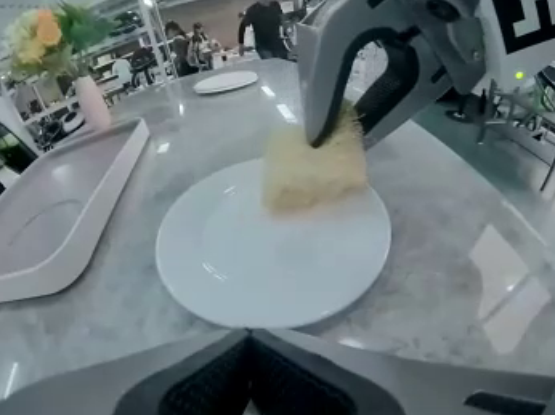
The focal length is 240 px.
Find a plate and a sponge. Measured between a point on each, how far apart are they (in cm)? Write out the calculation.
Plate: pixel (241, 266), depth ≈ 13.9 cm
Sponge: pixel (302, 177), depth ≈ 15.5 cm
Gap across the image ≈ 6.8 cm
Depth gap = 15.5 - 13.9 = 1.6 cm
Distance = √(gap across the image² + depth gap²) = √(6.8² + 1.6²) = 7.0 cm
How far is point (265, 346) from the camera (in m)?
0.092
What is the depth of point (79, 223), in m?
0.165
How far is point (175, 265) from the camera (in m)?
0.143
